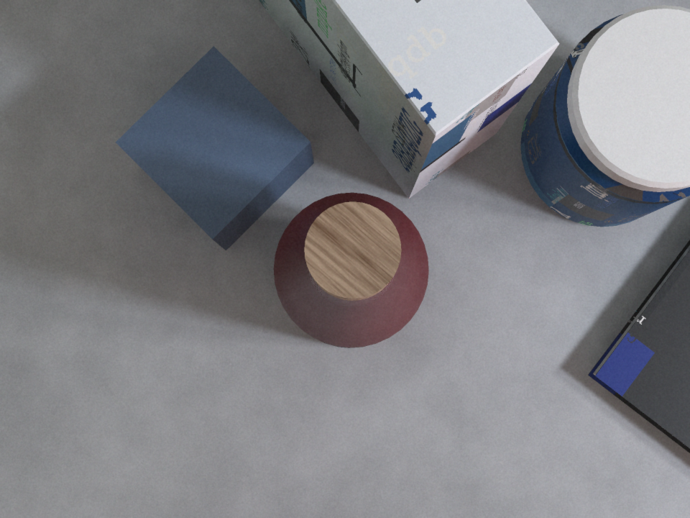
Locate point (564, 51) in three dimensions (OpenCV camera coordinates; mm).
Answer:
(112, -105, 612)

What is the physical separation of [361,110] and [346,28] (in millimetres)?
107

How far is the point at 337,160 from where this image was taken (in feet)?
1.993

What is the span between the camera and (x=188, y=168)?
21.42 inches

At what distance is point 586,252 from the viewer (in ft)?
1.981

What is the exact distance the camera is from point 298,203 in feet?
1.987

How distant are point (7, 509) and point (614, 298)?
0.319m

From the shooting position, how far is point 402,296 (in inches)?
17.37

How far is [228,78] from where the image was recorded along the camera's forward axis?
1.795ft

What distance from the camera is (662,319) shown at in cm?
58.3

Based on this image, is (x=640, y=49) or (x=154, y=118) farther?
(x=154, y=118)

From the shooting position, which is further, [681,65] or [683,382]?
[683,382]

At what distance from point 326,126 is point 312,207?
155 millimetres

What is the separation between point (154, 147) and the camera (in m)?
0.545

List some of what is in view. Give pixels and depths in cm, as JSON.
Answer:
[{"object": "bottle", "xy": [351, 270], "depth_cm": 37.2}]

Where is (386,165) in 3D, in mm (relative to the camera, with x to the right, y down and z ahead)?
(21, -46, 598)

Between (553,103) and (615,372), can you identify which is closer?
(553,103)

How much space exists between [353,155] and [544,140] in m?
0.111
